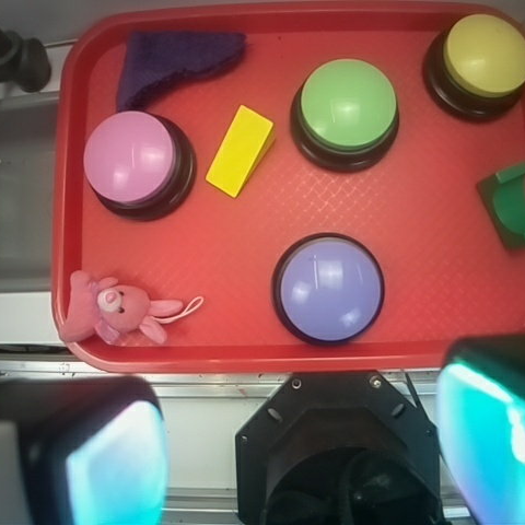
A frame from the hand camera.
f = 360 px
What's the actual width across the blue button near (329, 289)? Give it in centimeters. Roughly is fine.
About 8 centimeters.
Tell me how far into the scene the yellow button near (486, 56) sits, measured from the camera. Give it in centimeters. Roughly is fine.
About 26 centimeters.
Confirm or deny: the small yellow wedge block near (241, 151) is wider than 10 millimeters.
Yes.
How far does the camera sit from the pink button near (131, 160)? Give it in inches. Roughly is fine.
About 10 inches.
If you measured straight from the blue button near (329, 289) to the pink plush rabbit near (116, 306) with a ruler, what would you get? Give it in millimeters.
About 151 millimeters.
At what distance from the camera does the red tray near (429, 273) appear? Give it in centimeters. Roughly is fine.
About 29 centimeters.
